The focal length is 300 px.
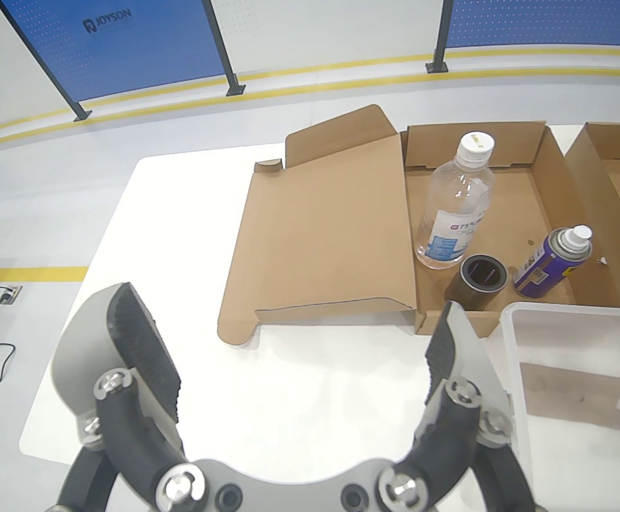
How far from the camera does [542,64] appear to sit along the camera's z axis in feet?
6.631

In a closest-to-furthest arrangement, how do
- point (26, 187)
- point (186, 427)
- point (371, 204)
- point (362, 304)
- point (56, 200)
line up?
point (362, 304)
point (186, 427)
point (371, 204)
point (56, 200)
point (26, 187)

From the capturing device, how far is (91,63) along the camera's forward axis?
7.584ft

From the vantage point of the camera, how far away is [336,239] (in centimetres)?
43.2

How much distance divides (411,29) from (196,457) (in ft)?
8.500

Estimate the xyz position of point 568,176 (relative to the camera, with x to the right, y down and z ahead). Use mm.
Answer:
(351, -109, 418)

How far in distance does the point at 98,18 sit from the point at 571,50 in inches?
127.32

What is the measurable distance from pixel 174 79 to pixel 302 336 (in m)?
2.757

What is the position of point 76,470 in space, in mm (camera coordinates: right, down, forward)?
(-62, 56, 67)

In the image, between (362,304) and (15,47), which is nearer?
(362,304)

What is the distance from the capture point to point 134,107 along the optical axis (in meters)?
2.499

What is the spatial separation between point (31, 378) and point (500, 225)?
1866mm

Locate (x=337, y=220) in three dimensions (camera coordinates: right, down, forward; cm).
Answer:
(4.1, -5.0, 45.0)

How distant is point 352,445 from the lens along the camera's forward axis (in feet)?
1.053

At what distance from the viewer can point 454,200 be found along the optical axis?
33.2cm

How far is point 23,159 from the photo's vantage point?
2362 millimetres

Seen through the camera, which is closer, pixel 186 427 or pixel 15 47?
pixel 186 427

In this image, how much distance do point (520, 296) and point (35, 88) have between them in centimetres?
369.8

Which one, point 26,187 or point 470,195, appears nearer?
point 470,195

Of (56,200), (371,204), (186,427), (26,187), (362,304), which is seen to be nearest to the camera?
(362,304)

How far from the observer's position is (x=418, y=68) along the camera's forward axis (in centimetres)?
221.1

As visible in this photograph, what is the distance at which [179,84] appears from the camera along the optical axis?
8.066 ft

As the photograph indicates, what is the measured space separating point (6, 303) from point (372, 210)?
210.7 cm
